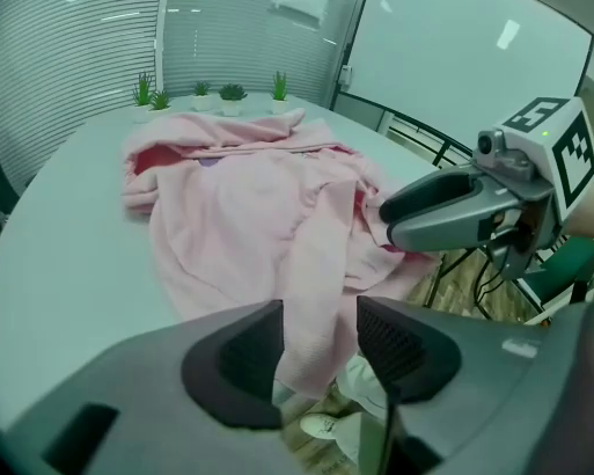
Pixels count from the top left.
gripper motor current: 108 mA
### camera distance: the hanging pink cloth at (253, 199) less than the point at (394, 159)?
yes

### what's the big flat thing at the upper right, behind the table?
a whiteboard

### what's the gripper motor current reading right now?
108 mA

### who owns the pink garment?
Can't tell who owns it from the photo.

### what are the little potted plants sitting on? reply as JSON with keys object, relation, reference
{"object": "small potted plants", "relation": "on", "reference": "table"}

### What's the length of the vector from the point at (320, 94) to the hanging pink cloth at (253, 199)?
approximately 130.6 cm

